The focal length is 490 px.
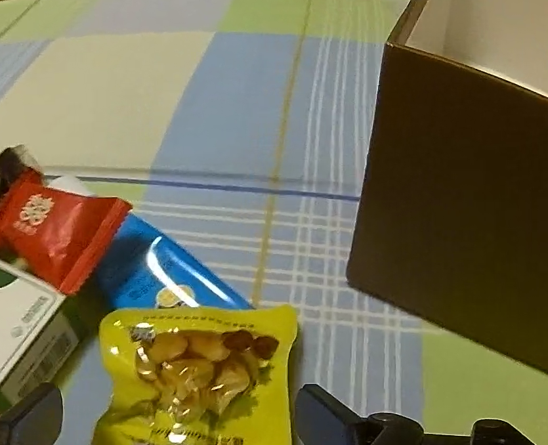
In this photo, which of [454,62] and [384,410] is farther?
[384,410]

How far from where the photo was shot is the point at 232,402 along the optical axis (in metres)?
0.168

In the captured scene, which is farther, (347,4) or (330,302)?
(347,4)

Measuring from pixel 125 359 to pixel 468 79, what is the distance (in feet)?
0.507

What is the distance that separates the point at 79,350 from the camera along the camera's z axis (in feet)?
0.645

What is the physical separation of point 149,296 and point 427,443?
151mm

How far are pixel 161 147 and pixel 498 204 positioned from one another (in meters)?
0.199

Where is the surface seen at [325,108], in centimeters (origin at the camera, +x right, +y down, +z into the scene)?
(3.4, -7.3, 31.2)

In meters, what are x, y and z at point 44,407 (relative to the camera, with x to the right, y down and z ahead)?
(-0.053, 0.044, 0.101)

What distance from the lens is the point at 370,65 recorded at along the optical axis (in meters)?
0.350

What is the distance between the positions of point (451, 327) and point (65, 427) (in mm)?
171

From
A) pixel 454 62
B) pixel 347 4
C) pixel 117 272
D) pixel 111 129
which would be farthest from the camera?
pixel 347 4

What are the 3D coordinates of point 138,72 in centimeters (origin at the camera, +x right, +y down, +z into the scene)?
(-9.6, -11.3, 34.3)

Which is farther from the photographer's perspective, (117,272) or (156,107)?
(156,107)

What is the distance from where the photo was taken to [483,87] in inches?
5.05

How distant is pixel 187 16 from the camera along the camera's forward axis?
1.317ft

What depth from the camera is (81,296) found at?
0.205 m

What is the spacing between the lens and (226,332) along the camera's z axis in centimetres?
18.9

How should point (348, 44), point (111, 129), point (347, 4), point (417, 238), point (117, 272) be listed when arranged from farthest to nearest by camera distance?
1. point (347, 4)
2. point (348, 44)
3. point (111, 129)
4. point (117, 272)
5. point (417, 238)

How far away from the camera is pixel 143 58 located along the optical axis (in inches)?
14.03

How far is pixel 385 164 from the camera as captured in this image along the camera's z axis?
0.166 metres

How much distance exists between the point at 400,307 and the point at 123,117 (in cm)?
20.9

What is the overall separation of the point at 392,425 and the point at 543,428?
0.138 meters
